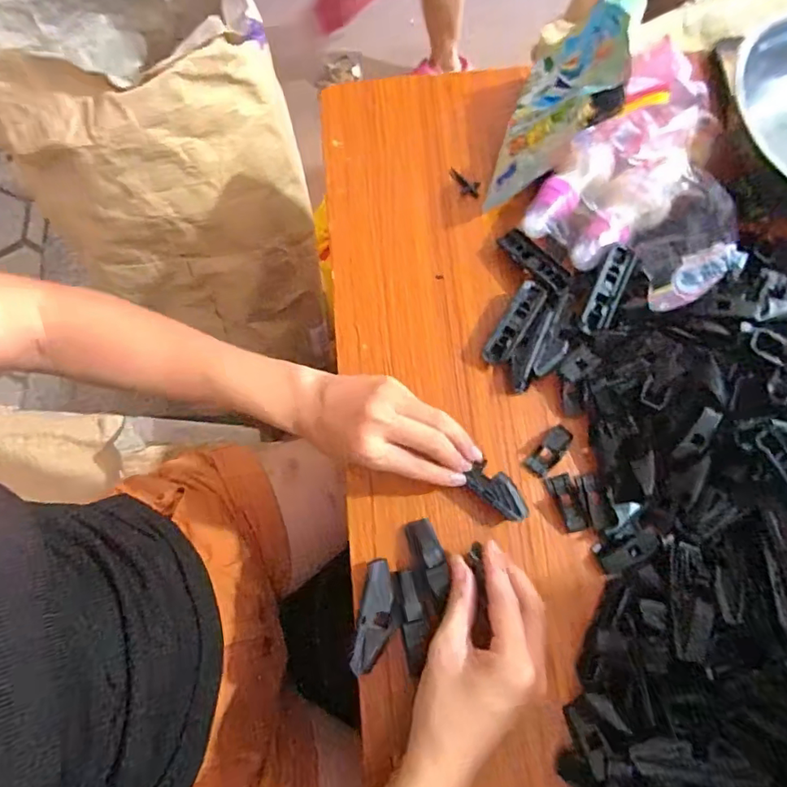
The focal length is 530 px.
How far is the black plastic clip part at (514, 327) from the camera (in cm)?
41.6
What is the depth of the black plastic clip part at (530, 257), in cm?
43.1
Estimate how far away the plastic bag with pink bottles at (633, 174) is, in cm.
40.7
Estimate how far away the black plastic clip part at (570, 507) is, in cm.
38.4
